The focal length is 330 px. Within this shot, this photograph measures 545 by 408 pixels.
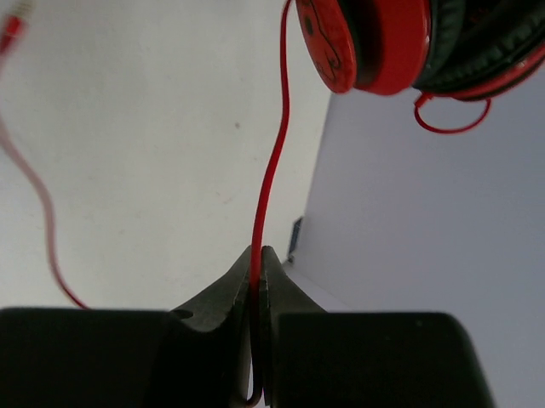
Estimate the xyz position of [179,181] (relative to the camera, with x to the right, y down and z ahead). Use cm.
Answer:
(-10.7, -3.2, 38.3)

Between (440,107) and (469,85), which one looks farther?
(440,107)

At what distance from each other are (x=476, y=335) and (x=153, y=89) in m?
0.637

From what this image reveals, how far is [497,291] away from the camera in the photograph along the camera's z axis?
1.713 ft

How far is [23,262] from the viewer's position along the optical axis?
0.280 m

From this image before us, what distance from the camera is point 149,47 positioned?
274 mm

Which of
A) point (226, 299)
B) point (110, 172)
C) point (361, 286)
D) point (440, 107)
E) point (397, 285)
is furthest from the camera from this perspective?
point (361, 286)

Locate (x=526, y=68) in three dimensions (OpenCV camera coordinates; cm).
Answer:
(12.9, -7.1, 16.7)

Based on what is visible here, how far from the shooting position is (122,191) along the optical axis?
0.327 m

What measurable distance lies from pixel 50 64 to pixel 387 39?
0.717ft

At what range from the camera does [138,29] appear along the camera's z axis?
26.1 centimetres

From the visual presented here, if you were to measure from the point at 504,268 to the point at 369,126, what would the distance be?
0.981ft

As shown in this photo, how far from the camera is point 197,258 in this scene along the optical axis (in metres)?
0.495

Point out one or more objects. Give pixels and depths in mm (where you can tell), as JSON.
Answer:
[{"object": "ear cup", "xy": [375, 42], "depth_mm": 153}, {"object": "red cable", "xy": [274, 161]}]

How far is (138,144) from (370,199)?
419 millimetres

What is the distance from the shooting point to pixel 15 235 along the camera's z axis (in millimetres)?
264

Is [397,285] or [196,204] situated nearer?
[196,204]

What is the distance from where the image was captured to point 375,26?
0.148 metres
